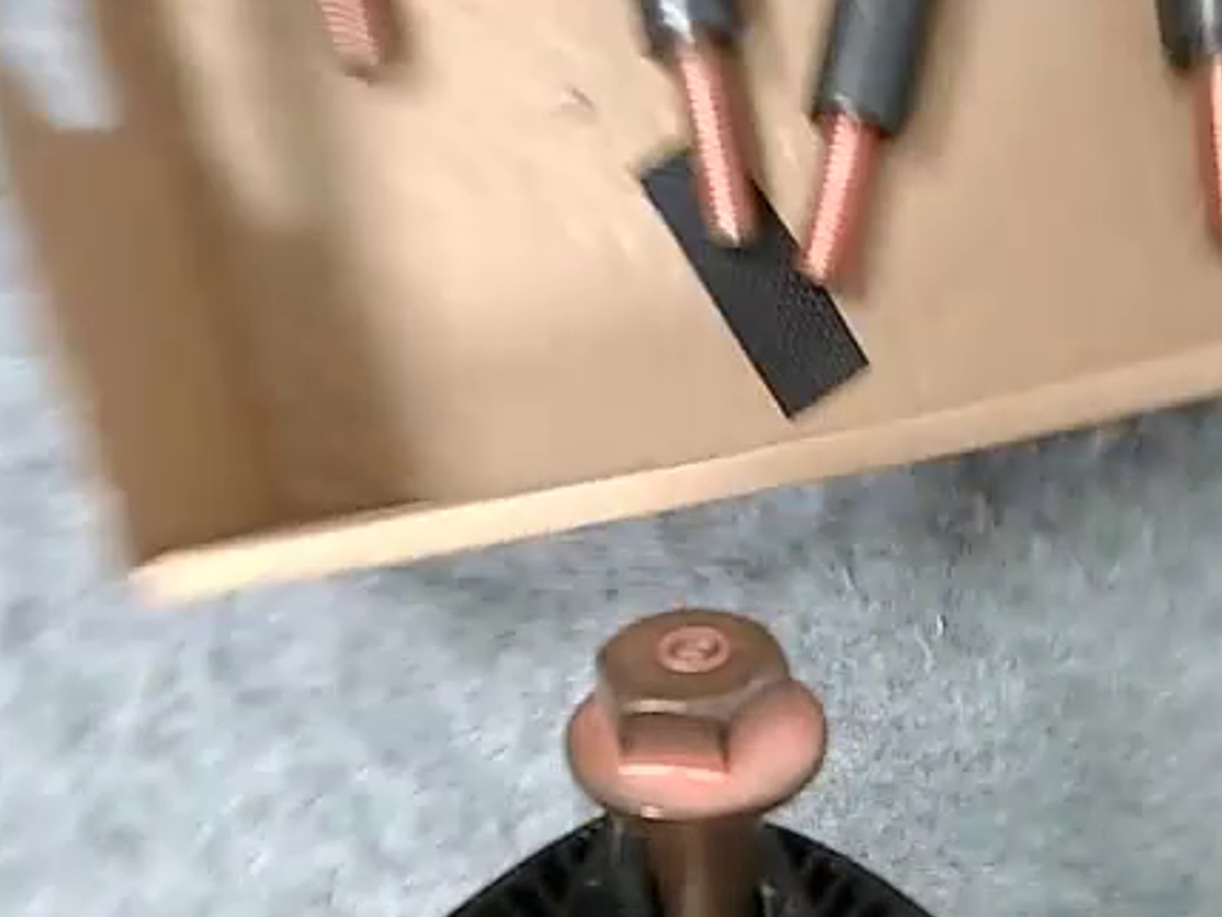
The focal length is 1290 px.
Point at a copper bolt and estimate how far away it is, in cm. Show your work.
Position in the image: (850, 143)
Endpoints: (823, 286), (855, 118)
Span in pixels = sqrt((855 - 823)^2 + (286 - 118)^2) = 171 px
True span: about 2.7 cm
Depth = focal length * true span / span in pixels = 1290 * 2.7 / 171 = 20.4 cm
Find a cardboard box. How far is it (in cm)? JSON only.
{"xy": [388, 323], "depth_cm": 22.3}
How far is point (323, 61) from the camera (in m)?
0.216
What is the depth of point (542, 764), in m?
0.236
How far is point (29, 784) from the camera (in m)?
0.231
